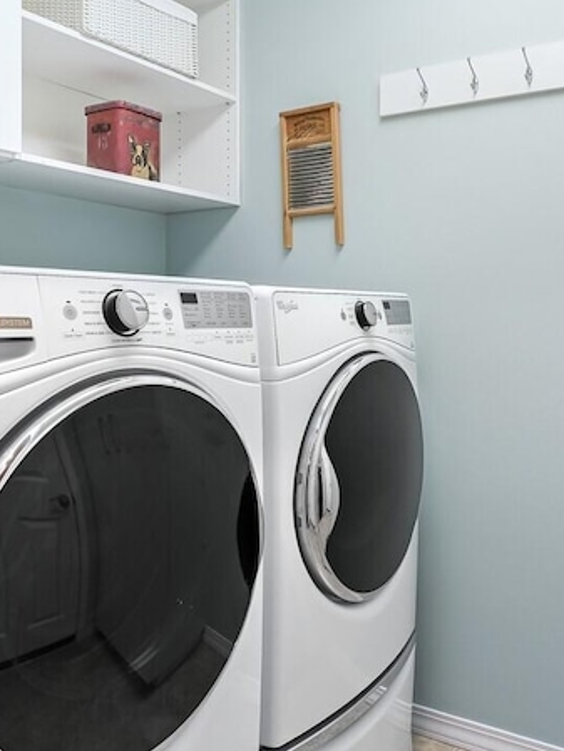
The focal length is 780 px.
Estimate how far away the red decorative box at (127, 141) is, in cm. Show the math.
Edges: (123, 101), (123, 175)
True size ≈ 21.3 cm
Size in pixels = 175 - 101 = 74 px
Depth = focal length * true size / size in pixels = 780 * 21.3 / 74 = 224.5 cm
